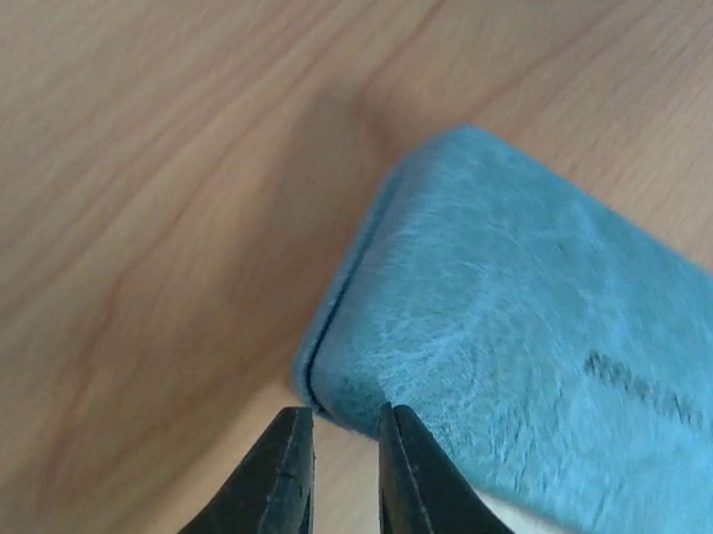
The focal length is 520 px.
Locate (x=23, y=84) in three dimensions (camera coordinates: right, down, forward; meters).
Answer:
(-0.073, -0.040, 0.109)

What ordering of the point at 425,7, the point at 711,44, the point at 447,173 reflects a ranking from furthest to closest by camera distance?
the point at 711,44 > the point at 425,7 > the point at 447,173

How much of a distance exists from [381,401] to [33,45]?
106 millimetres

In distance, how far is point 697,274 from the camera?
0.408 feet

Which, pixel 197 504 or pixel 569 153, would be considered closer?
pixel 197 504

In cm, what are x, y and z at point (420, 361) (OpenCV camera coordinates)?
(1.2, 1.7, 9.7)

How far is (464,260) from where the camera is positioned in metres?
0.102

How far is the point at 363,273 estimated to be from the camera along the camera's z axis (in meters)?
0.103

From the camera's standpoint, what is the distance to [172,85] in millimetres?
119

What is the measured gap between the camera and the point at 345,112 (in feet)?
0.434

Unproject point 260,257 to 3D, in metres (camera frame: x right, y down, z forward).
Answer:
(-0.022, -0.002, 0.122)

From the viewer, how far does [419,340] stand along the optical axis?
98 millimetres

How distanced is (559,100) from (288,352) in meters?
0.108

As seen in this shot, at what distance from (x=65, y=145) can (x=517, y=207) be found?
98 millimetres

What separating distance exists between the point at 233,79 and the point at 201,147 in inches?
0.75

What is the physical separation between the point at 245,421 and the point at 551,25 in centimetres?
14.3

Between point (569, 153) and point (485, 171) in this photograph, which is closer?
point (485, 171)

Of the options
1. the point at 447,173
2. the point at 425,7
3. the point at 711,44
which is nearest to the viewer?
the point at 447,173

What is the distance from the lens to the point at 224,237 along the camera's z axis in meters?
0.119

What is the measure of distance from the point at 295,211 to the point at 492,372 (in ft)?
0.191

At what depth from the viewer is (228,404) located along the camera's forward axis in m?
0.116

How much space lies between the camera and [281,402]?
0.120 m
